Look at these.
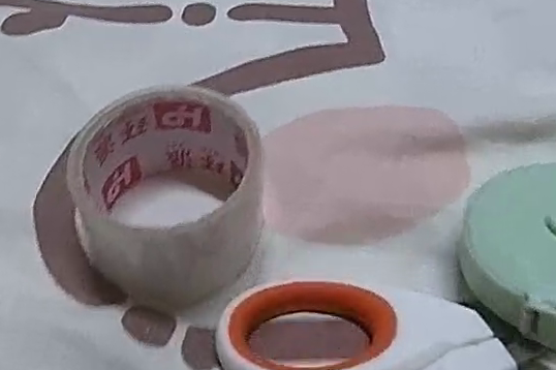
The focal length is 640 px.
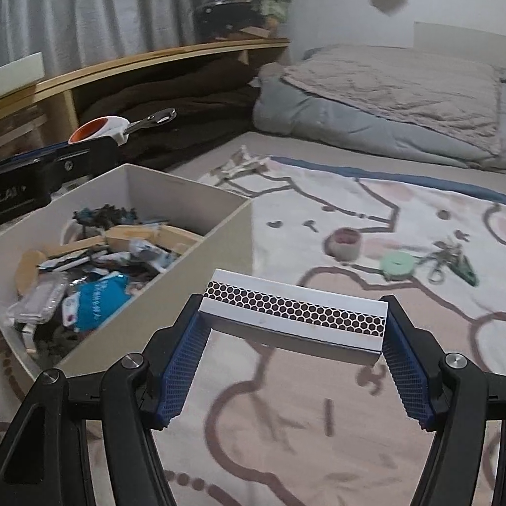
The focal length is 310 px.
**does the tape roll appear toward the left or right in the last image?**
right

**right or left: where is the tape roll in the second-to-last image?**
left

